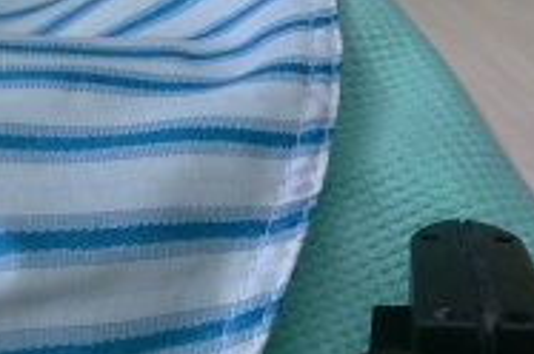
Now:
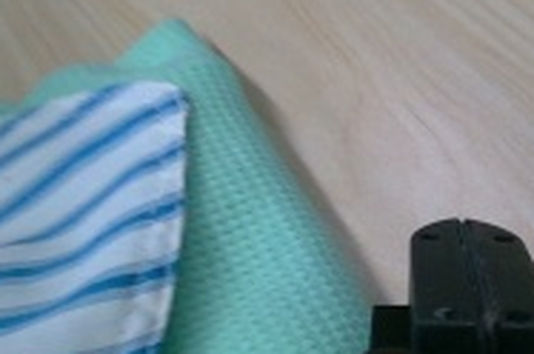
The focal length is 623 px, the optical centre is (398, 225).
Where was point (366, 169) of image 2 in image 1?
out of view
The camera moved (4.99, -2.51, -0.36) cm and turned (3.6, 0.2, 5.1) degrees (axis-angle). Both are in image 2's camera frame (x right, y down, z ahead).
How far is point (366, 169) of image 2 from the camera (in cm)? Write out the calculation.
In image 1: out of view, so can't triangulate
Depth ≈ 15.4 cm
